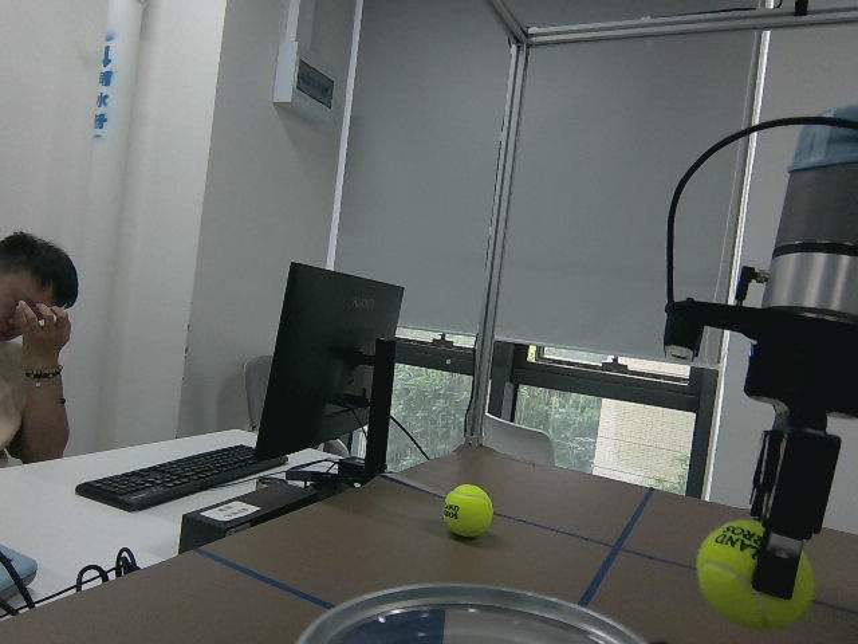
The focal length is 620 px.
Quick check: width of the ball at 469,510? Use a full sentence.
Side to side, the width of the ball at 469,510 is about 6.5 centimetres.

